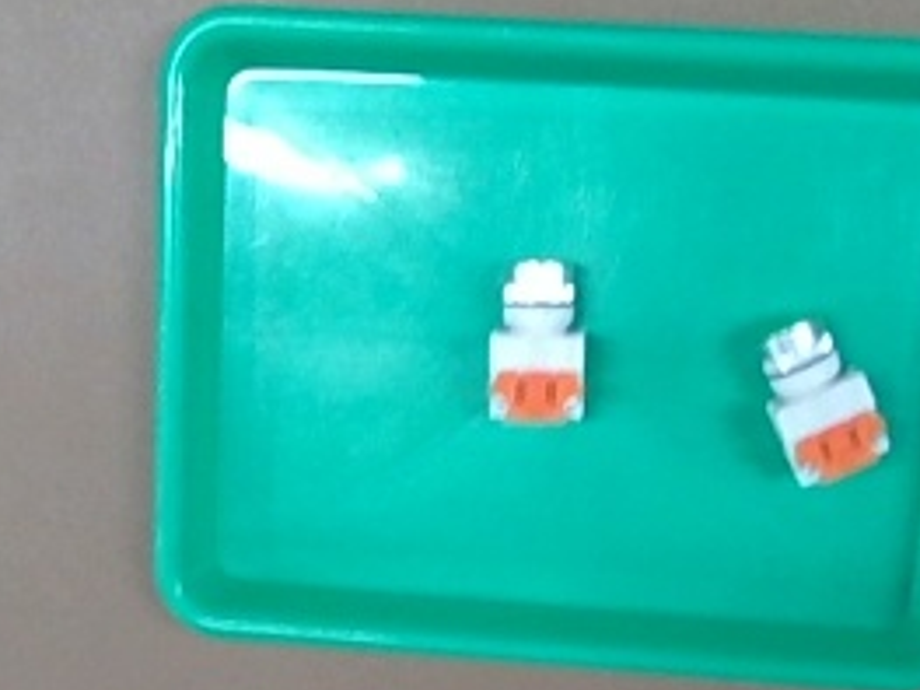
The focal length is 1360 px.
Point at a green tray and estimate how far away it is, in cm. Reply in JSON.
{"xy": [732, 187], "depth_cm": 54.1}
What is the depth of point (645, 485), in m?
0.568
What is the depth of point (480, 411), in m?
0.568
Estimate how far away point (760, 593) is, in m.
0.574
